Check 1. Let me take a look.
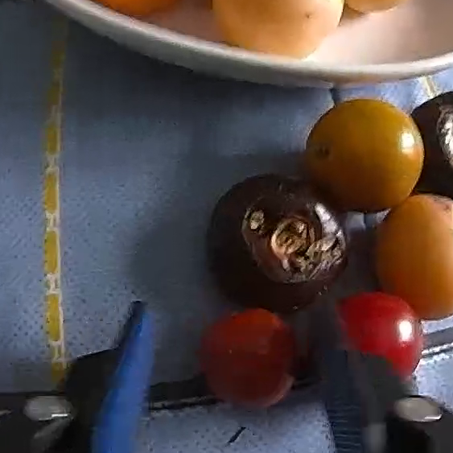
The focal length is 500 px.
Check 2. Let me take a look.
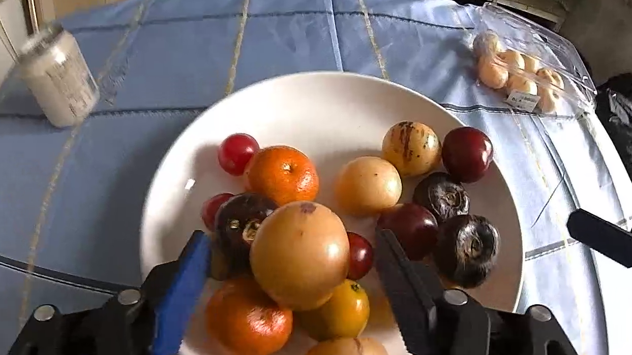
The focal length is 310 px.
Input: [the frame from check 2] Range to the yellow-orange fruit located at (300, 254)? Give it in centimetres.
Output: 10.3
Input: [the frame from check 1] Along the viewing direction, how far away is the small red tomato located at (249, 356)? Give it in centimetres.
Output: 12.1
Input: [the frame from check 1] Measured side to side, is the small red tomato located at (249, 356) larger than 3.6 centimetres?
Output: no
